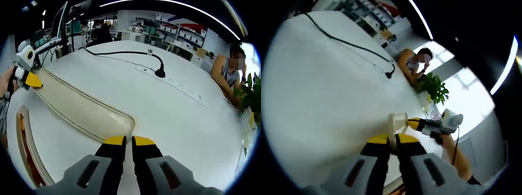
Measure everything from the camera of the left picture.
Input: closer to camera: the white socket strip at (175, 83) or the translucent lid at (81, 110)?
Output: the translucent lid
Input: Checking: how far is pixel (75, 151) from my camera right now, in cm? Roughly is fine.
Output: 9 centimeters
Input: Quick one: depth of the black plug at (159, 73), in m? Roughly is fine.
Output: 0.26 meters
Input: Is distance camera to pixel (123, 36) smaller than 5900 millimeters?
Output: yes
